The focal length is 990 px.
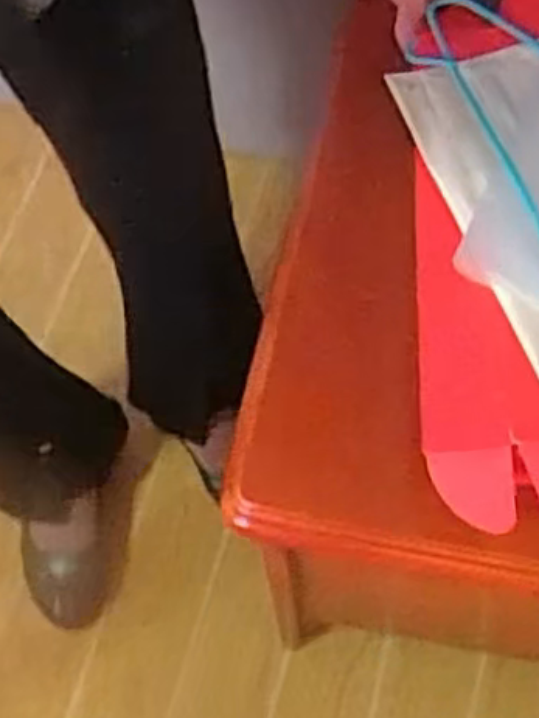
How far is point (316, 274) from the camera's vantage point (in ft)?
2.21

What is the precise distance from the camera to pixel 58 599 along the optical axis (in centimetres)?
102.2

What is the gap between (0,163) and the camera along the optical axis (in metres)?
1.30

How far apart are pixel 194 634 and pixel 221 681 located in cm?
5.5

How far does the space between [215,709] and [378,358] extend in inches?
19.18

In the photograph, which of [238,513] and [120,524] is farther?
[120,524]

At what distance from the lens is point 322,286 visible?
676 mm

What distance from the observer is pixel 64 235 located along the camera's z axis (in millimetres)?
1270

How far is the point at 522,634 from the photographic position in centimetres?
99.0

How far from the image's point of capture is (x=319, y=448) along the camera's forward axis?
2.089ft

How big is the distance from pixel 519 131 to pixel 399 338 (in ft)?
0.52

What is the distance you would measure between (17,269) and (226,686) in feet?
1.90

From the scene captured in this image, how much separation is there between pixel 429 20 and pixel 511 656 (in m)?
0.64

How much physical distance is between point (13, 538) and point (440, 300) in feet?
2.14

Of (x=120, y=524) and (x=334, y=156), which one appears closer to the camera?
(x=334, y=156)

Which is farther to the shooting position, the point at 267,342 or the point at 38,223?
the point at 38,223

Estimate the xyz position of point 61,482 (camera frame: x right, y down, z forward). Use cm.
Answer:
(-20.3, 12.2, 97.4)

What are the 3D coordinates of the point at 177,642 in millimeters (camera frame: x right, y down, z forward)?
(-95, 294, 1013)

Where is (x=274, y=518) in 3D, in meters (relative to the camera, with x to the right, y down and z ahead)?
(0.003, 0.100, 0.613)

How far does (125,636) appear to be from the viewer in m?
1.02

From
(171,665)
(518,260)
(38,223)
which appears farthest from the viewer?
(38,223)

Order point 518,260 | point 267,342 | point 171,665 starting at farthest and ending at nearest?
point 171,665 → point 267,342 → point 518,260

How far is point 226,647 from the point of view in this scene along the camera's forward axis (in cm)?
100.9
